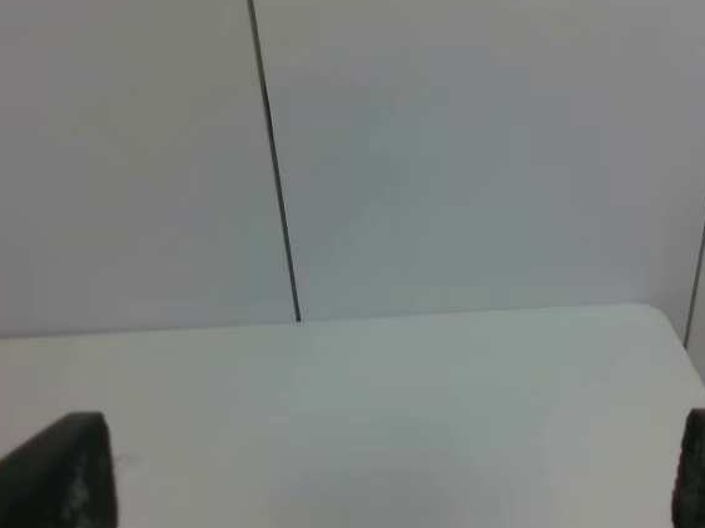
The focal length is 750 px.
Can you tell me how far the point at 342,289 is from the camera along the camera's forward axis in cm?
73.0

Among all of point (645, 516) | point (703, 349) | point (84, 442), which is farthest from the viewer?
point (703, 349)

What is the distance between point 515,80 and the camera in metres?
0.616

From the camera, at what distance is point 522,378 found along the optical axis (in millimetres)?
650

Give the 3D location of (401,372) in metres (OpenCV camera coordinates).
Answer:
(0.044, 0.097, 0.672)

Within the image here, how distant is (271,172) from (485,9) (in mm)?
224

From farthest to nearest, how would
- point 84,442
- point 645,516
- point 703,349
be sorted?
point 703,349, point 645,516, point 84,442

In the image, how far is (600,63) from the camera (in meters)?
0.607

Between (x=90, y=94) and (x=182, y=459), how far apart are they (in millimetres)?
309

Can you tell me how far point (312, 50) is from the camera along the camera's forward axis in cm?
60.7

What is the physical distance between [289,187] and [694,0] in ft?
1.167

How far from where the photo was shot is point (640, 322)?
0.706 metres

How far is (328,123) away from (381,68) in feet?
0.210

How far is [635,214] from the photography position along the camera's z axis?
680 mm

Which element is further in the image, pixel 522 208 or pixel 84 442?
pixel 522 208

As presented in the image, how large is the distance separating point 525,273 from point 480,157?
13.2 centimetres

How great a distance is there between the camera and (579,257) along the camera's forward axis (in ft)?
2.313

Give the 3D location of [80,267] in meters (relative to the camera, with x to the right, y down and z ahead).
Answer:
(-0.257, 0.003, 0.724)

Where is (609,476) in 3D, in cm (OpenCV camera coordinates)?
(18.8, 15.5, 55.1)

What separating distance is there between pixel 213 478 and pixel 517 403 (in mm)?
253

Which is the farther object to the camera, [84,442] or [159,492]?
[159,492]

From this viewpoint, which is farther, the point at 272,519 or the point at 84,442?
the point at 272,519

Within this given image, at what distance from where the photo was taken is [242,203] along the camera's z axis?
0.683 metres
